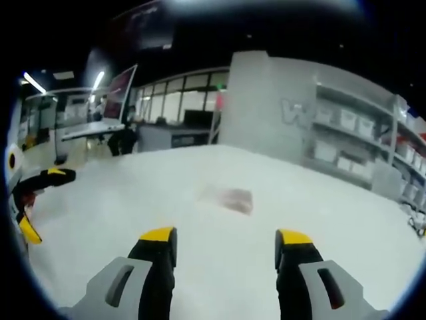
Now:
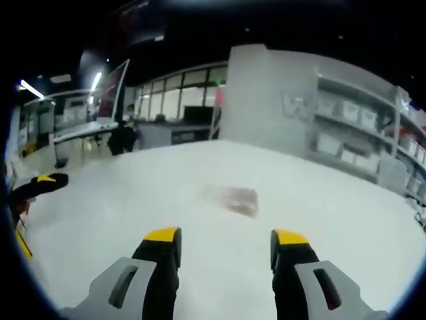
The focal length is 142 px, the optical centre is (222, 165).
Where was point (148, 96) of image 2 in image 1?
[149, 98]
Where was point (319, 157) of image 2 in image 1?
[316, 164]
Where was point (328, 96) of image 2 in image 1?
[327, 104]
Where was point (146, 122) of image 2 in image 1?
[146, 124]
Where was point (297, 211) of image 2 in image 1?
[288, 212]
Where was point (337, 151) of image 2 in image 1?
[333, 159]
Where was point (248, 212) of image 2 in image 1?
[244, 210]
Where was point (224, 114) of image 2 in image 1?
[224, 119]
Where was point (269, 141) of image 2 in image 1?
[267, 147]
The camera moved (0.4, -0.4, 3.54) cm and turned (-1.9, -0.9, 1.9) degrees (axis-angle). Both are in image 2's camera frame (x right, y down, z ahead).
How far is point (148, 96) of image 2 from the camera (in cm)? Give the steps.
In image 1: (149, 98)
Lens distortion: too large to triangulate
Estimated depth ≈ 445.5 cm
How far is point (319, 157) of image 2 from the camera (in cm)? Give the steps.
In image 1: (316, 164)
Lens distortion: too large to triangulate
Estimated depth ≈ 180.9 cm
